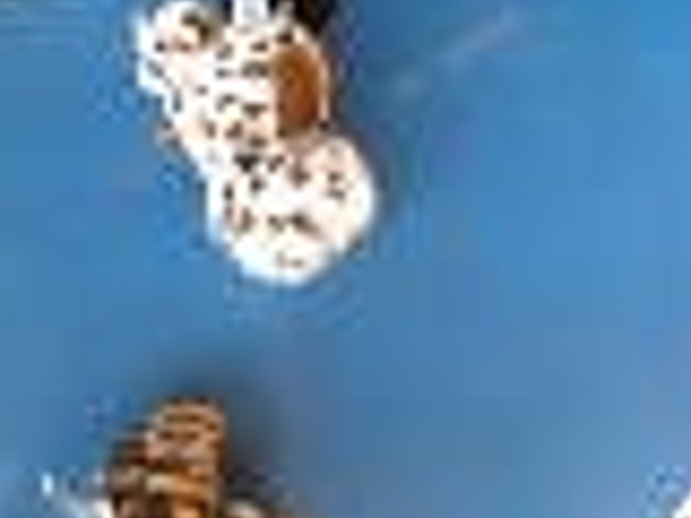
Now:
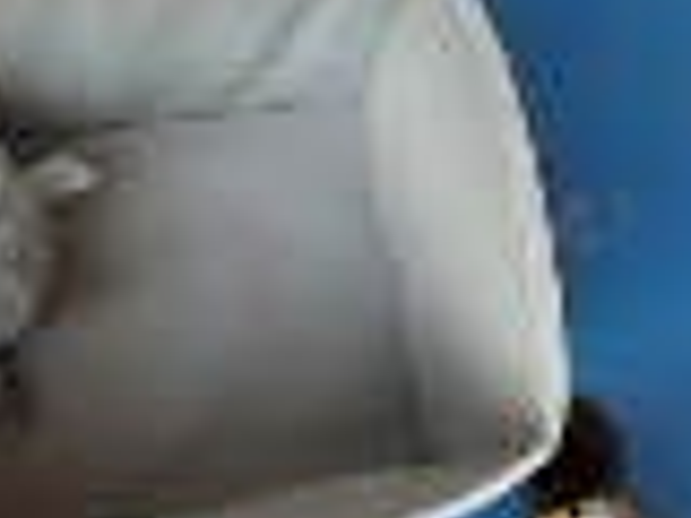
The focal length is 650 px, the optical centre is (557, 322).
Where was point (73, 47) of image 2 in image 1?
out of view
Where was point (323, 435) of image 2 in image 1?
out of view
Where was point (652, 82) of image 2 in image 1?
out of view
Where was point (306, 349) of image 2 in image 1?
out of view
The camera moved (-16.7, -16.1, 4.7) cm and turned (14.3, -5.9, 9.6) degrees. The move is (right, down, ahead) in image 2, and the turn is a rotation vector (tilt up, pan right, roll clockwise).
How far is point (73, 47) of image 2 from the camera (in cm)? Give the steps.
In image 1: out of view, so can't triangulate
Depth ≈ 23.5 cm
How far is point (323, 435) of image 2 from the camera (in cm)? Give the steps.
In image 1: out of view, so can't triangulate
Depth ≈ 31.5 cm
